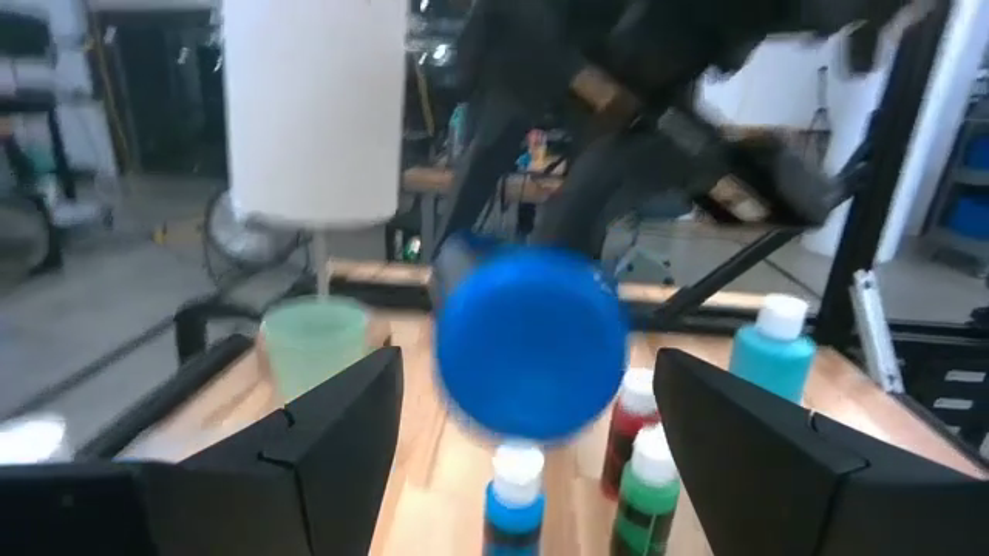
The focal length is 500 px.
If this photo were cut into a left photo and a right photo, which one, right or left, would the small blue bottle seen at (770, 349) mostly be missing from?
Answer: left
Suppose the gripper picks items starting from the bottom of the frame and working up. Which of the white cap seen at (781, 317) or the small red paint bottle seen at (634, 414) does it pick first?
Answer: the small red paint bottle
